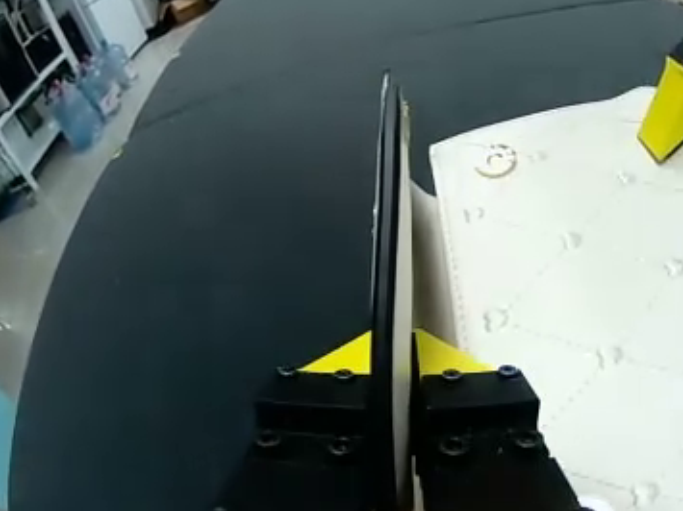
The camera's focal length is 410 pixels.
Input: Distance from camera: which is greater, pixel <533, 54> or pixel <487, 340>?
Output: pixel <533, 54>
Input: Is pixel <655, 183> nearer the camera than pixel <268, 81> is? True or false?
Output: true
Input: How much extra distance from the camera does pixel <218, 135> have compared with pixel <672, 154> (centimeters)? Number only.
Output: 22.7
Input: Where along the depth axis is pixel <116, 131>, counting from the camera (centimeters)? Number only.
Output: 253.7
Input: Straight-line distance, pixel <533, 54> to pixel <672, 154> (centimeters)? Number only.
Output: 20.9
Input: Could you tell me how far apart pixel <268, 81> and pixel <116, 131> really are (centimeters)? Number only.
Output: 274.3
